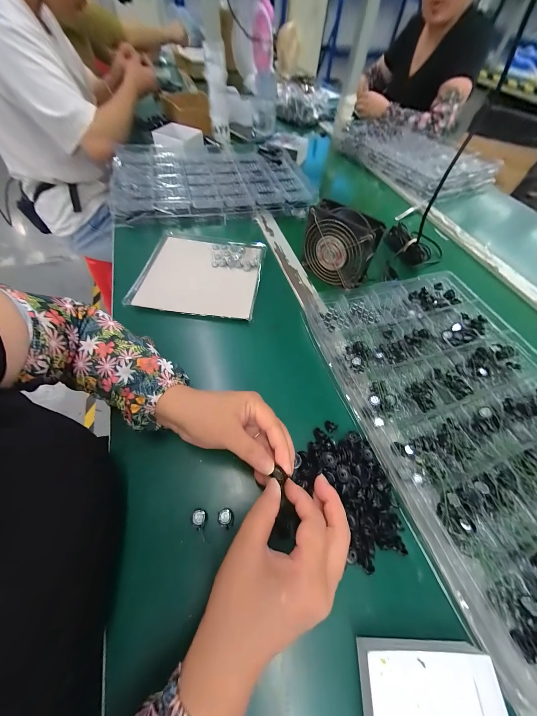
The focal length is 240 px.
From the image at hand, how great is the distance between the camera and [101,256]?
0.947 metres

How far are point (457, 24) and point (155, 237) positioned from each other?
4.902 feet

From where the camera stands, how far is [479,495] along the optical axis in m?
0.255

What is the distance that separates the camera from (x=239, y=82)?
1.433 metres

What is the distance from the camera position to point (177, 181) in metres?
0.574

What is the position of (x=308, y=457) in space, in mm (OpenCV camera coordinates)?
(46, 114, 275)

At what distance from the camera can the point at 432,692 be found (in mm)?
192

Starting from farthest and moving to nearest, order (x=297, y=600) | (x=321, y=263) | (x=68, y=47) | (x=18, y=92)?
(x=68, y=47), (x=18, y=92), (x=321, y=263), (x=297, y=600)

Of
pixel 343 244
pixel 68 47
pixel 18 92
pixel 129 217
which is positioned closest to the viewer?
pixel 343 244

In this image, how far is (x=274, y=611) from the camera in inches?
5.56

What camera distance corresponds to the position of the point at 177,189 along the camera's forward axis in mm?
552

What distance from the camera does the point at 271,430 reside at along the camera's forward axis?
0.221 meters

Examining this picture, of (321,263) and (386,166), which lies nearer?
(321,263)

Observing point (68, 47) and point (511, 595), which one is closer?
point (511, 595)

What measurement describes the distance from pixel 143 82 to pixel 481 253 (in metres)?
1.188

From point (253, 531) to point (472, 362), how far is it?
0.376 metres

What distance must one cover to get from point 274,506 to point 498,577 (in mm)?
228

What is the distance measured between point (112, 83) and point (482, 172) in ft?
3.941

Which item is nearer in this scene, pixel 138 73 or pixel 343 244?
pixel 343 244

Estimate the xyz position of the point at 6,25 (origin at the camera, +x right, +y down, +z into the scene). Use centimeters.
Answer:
(-57.6, -73.2, 52.9)

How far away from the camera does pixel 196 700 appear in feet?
0.448

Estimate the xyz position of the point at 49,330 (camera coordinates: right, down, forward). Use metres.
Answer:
(-0.209, -0.026, 0.230)

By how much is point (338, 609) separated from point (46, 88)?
1.137 meters
